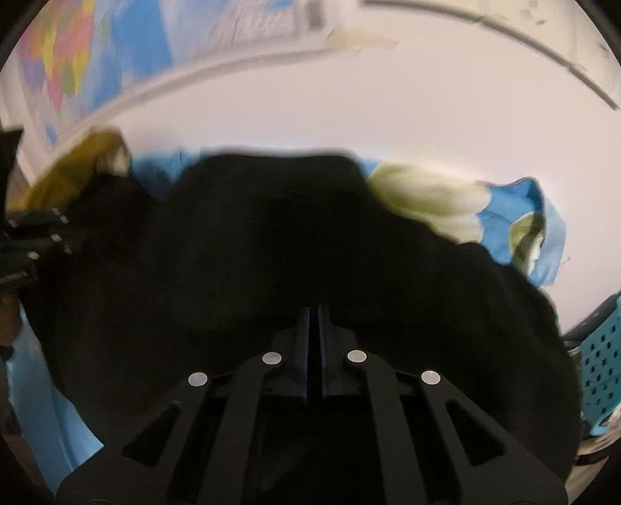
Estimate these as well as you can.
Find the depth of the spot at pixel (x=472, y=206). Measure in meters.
0.178 m
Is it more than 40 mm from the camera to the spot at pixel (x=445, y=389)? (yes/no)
Yes
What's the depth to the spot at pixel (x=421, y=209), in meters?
0.198 m
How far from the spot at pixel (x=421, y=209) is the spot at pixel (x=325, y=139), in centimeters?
10.9 cm
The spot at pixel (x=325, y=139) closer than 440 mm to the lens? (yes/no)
Yes
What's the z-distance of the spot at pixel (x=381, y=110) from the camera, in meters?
0.164 m
